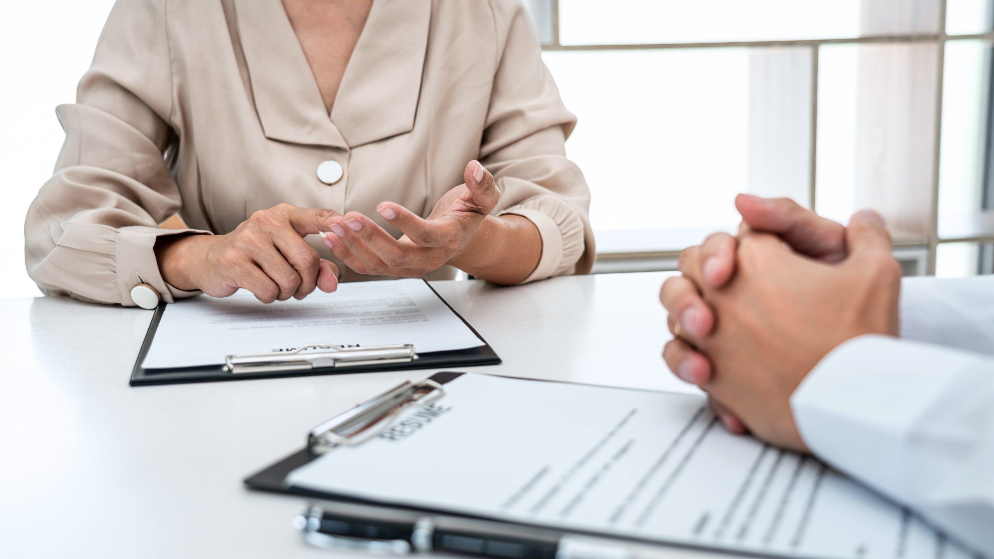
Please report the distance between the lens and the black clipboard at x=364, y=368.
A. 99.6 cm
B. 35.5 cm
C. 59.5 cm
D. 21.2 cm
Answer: C
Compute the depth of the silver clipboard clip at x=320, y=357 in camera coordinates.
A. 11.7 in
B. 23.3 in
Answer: B
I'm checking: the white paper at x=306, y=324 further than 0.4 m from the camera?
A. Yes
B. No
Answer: A
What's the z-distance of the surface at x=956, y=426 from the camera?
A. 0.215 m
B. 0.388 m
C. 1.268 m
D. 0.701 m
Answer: B
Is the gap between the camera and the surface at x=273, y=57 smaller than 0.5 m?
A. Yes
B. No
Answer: B
